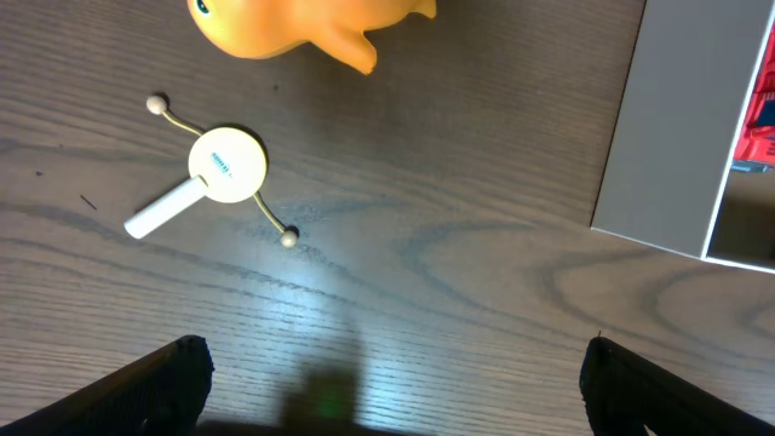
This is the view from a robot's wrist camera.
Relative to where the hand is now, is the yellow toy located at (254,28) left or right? Left.
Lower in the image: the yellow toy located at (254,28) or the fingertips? The fingertips.
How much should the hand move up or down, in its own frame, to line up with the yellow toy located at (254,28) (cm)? Up by 7.1 centimeters.
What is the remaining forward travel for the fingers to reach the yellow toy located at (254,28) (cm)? 16.2 centimeters.
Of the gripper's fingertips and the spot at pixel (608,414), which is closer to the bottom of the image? The spot at pixel (608,414).
